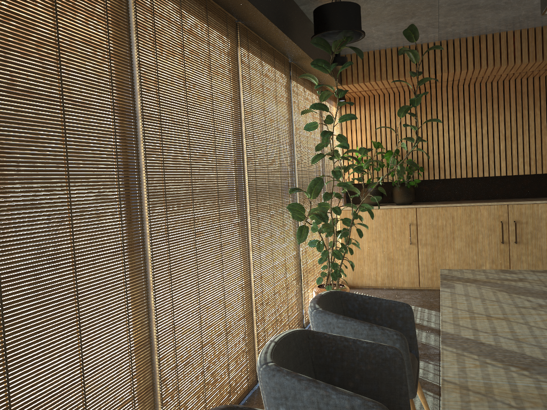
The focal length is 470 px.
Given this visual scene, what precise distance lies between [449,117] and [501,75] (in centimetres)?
94

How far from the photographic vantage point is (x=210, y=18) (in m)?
3.43

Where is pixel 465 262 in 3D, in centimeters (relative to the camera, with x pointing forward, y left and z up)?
(689, -279, -84)

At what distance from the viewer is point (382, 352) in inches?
96.9

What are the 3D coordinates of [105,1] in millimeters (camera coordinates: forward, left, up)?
(2335, 828, 1002)

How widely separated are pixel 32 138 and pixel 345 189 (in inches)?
177

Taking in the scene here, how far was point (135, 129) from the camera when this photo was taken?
2.53m

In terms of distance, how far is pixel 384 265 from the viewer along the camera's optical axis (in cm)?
728

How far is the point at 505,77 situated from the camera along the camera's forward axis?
6980 mm

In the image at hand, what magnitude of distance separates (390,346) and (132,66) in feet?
6.58

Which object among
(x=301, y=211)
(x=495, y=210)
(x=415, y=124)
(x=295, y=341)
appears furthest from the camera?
(x=415, y=124)

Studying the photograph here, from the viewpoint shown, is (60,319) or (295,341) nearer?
(60,319)

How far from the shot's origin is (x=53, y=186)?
198cm

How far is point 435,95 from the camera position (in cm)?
745

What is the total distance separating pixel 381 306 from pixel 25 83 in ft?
8.42

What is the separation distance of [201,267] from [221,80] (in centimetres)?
142

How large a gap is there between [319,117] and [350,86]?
0.80m

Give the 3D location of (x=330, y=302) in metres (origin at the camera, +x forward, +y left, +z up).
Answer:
(3.28, -0.40, -0.68)

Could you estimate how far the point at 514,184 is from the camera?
7.34m

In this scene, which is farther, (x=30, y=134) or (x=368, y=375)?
(x=368, y=375)

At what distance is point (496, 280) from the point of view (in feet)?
11.2

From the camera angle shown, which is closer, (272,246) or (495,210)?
(272,246)

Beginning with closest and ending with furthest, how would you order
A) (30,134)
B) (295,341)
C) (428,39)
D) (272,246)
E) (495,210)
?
(30,134)
(295,341)
(272,246)
(428,39)
(495,210)
